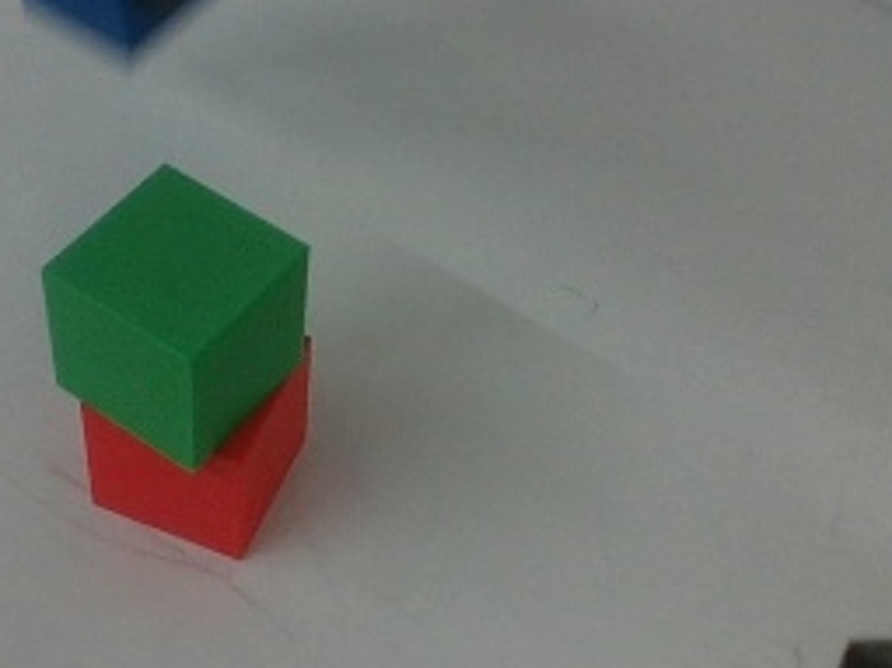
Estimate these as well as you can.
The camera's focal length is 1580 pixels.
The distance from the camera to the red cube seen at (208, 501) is 18.1in.
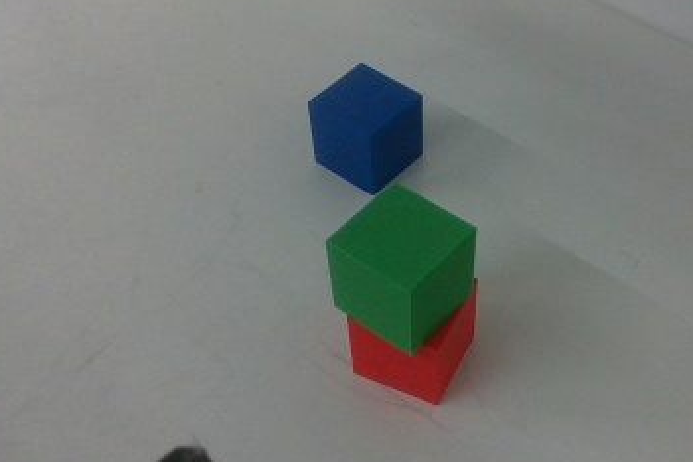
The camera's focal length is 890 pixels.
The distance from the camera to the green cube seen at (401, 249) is 16.3in.
